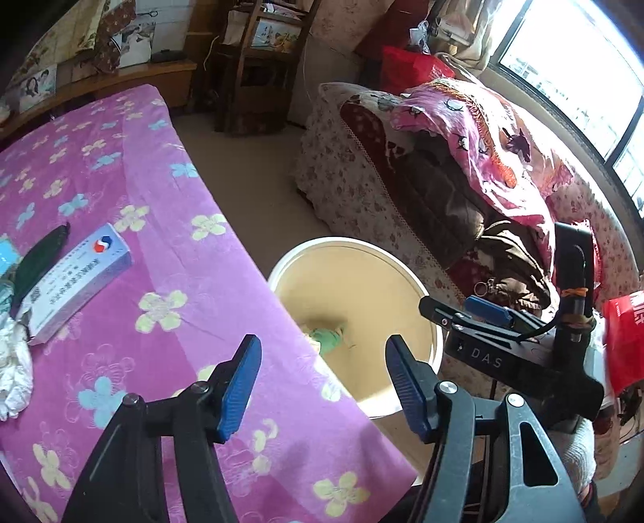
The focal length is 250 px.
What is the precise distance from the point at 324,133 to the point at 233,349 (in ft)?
2.539

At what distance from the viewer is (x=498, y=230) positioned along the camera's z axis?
18.52 inches

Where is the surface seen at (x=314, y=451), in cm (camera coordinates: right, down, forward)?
(-0.4, 11.5, 13.3)

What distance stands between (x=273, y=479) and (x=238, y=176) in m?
1.042

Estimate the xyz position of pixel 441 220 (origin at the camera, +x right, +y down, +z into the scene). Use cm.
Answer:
(26.8, -12.5, 49.4)

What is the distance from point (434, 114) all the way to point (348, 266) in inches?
15.75

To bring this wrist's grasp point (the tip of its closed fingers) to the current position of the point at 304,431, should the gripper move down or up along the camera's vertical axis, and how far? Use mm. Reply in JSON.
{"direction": "down", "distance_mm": 67}

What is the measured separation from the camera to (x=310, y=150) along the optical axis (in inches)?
32.03

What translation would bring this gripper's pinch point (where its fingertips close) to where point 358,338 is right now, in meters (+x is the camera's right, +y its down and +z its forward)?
(0.079, 0.098, 0.387)

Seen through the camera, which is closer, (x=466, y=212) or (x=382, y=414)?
(x=382, y=414)

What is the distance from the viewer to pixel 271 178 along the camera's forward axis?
1.001 metres

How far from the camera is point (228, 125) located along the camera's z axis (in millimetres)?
1072

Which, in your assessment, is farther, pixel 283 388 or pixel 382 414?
pixel 382 414

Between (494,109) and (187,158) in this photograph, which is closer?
(187,158)

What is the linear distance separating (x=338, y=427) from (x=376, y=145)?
2.079ft

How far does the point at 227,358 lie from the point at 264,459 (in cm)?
7.1

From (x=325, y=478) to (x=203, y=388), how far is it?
0.114 metres

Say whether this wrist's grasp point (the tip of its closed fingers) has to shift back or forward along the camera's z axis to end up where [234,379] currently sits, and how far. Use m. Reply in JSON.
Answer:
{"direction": "back", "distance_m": 0.049}

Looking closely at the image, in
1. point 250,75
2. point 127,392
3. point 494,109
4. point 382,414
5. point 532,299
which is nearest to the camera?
point 127,392

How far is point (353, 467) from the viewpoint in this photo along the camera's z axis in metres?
0.132

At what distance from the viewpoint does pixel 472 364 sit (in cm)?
12.2

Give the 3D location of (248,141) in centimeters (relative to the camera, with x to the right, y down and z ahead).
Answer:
(-38.9, -71.6, 113.5)

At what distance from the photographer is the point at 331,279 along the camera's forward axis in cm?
42.9

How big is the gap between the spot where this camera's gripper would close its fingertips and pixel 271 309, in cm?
6.5

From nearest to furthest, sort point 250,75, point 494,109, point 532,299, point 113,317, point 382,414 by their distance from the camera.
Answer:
point 113,317
point 382,414
point 532,299
point 494,109
point 250,75

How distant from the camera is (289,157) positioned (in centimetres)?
115.0

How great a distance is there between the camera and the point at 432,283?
1.946 feet
